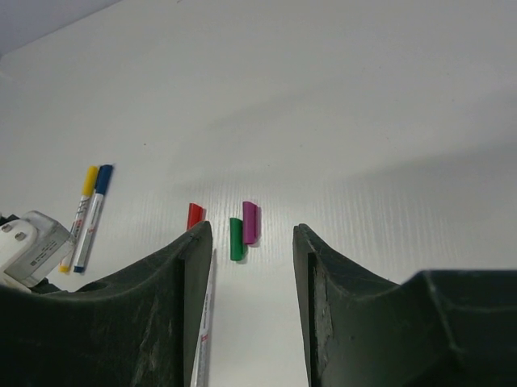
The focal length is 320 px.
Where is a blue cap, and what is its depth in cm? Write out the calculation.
Position in the image: (105, 171)
Edge pixels: (99, 193), (107, 165)
Apparent span = sqrt((107 - 99)^2 + (193 - 165)^2) = 29 px
True span: about 3.8 cm
Depth = focal length * true span / apparent span = 320 * 3.8 / 29 = 41.9 cm
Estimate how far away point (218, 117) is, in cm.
37.8
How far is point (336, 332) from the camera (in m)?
0.063
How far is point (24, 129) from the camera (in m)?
0.551
